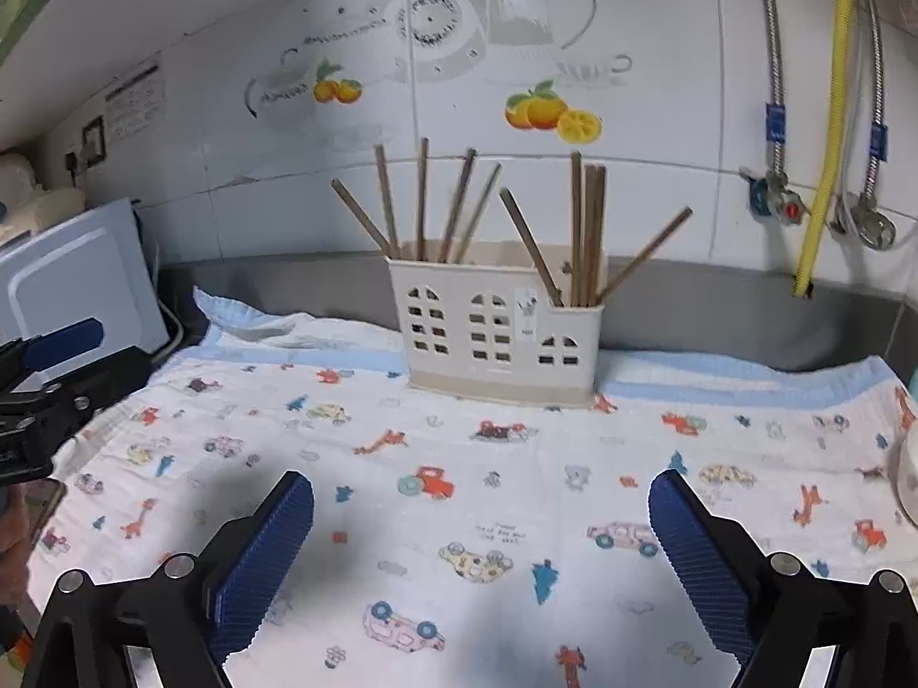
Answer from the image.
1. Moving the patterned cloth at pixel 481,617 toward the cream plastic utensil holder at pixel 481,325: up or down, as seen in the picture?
up
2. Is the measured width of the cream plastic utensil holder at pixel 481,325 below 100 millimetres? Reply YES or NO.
NO
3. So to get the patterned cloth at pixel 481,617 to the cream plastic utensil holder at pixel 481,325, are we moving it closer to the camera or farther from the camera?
farther
